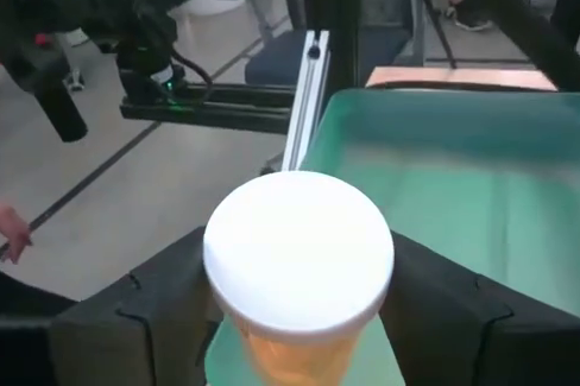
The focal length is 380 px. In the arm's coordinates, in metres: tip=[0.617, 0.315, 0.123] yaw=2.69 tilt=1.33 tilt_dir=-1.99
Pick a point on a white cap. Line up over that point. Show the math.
White cap: at (298, 250)
Where the gripper would land: (290, 239)
Offset right in the image: about 0.002 m
Offset up in the image: about -0.018 m
Image right, in the arm's axes = (cos(yaw), sin(yaw)) = (cos(2.69), sin(2.69)) = (-0.900, 0.436)
Image up, in the arm's axes = (-sin(yaw), cos(yaw)) = (-0.436, -0.900)
Move = offset right * image right + offset up * image up = 0.002 * (-0.900, 0.436) + (-0.018) * (-0.436, -0.900) = (0.006, 0.017) m
New position = tip + move = (0.617, 0.315) + (0.006, 0.017) = (0.623, 0.332) m
Length of the move = sqrt(0.006^2 + 0.017^2) = 0.018 m
Lined up before the move (within 0.02 m)? 0.018 < 0.02, so yes
